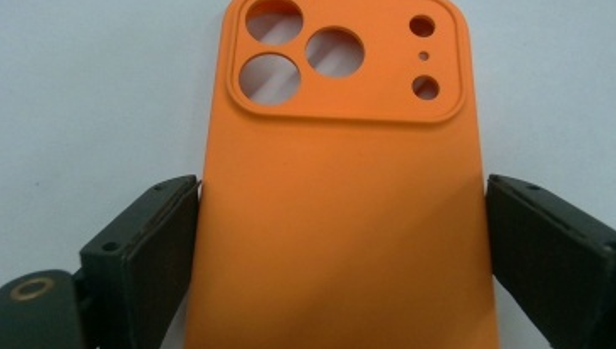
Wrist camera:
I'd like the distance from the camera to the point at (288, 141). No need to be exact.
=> About 9 cm
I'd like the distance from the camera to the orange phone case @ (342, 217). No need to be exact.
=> About 9 cm
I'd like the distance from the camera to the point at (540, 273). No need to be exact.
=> About 7 cm
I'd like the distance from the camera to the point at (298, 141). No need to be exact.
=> About 9 cm
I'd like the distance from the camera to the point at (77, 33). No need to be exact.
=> About 12 cm
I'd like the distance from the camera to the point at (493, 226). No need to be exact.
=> About 9 cm
